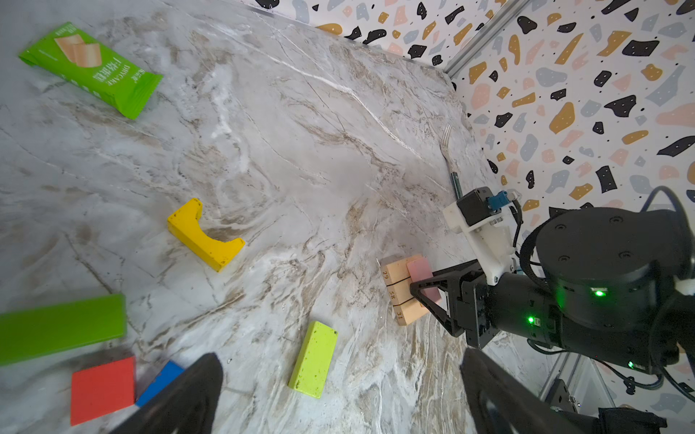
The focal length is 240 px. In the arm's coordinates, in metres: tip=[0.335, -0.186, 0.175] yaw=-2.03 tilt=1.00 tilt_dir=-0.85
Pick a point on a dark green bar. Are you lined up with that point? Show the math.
Dark green bar: at (71, 320)
Spot straight below the gripper: (247, 357)
Offset right in the picture ≈ -0.122 m
Offset up in the picture ≈ 0.025 m
Picture right, in the arm's axes = (cos(yaw), sin(yaw)) = (cos(-2.03), sin(-2.03)) = (-0.443, -0.896)
Picture up, in the arm's axes = (-sin(yaw), cos(yaw)) = (0.896, -0.443)
Move = offset right * picture right + offset up * picture up = -0.122 * (-0.443, -0.896) + 0.025 * (0.896, -0.443) = (0.076, 0.098) m
Target = tip + move = (0.335, -0.186) + (0.076, 0.098) = (0.411, -0.088) m
Distance to move = sqrt(0.076^2 + 0.098^2) = 0.124 m
Lined up (within 0.02 m)? 0.124 >= 0.02, so no
